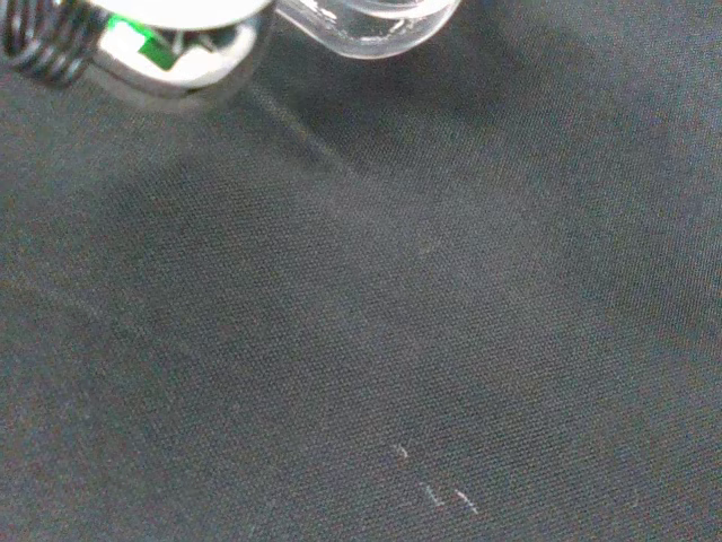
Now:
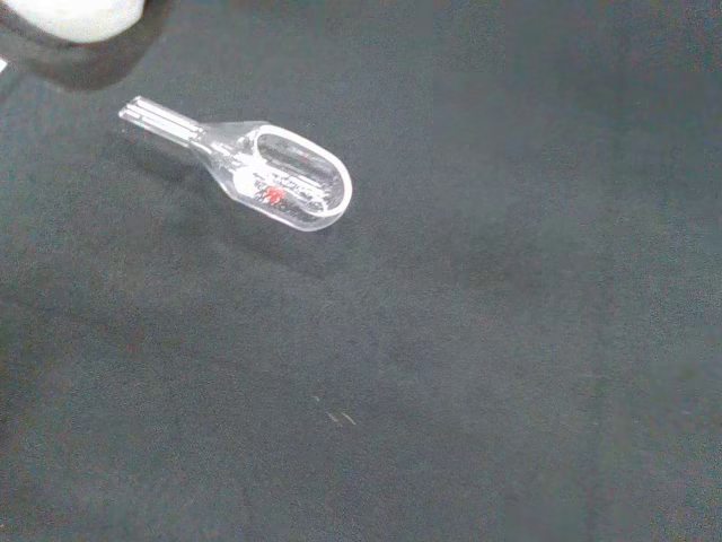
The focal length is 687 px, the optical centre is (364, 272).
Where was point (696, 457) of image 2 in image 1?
out of view
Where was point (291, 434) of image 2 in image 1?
[335, 518]
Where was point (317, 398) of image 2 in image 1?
[391, 442]
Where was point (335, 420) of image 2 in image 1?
[424, 493]
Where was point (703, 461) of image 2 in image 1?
out of view
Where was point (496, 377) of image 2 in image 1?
out of view
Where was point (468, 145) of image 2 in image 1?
out of view
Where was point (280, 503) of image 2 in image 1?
out of view
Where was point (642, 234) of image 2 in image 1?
out of view
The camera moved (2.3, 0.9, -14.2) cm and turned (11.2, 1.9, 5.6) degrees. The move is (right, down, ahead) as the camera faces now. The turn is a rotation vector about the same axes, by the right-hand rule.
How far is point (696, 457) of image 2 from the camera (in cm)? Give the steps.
Match in image 1: out of view, so can't triangulate
Depth ≈ 28.4 cm
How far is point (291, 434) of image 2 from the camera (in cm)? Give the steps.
Match in image 1: (335, 518)
Lens distortion: small
Corrected for the turn = (335, 518) rotated by (-11.2, -1.9, -5.6) degrees = (342, 687)
Parallax in y = 687 - 434 = 253 px
Pixels from centre = 687 - 272 = 415 px
Depth = (focal length × move down - pixels from centre × move ahead) / parallax = (687 × 0.9 - 415 × (-14.2)) / 253 = (618.3 - (-5893)) / 253 = 6511.3 / 253 = 25.7 cm
